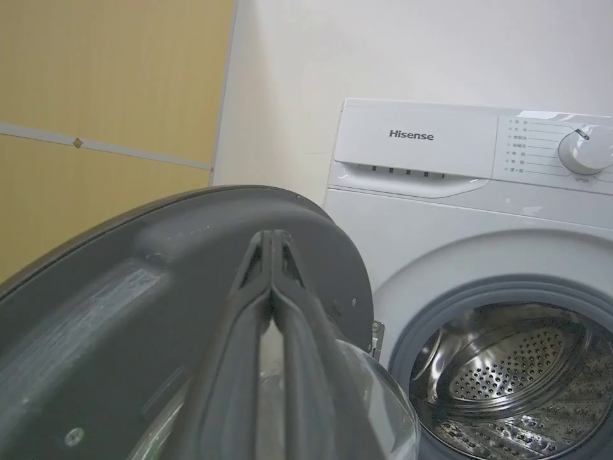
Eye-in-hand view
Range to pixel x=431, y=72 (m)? 0.900 m.
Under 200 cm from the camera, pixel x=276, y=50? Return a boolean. True
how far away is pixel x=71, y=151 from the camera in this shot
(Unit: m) 0.585 m.
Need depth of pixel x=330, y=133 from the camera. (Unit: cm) 98.6 cm.
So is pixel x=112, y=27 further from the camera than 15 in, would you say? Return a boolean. True
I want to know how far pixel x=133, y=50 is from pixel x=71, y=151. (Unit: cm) 28.7 cm.
